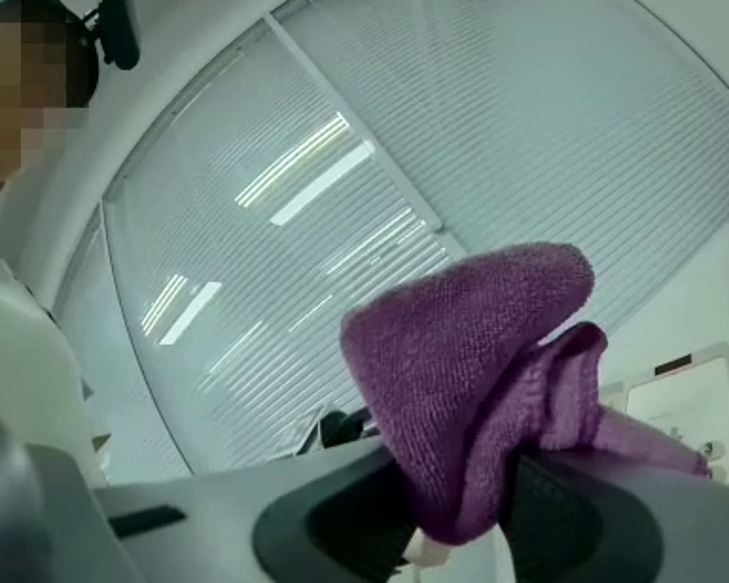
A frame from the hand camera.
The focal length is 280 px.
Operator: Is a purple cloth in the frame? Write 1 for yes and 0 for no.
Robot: 1
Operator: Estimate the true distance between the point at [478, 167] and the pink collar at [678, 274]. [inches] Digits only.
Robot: No pink collar in this image.
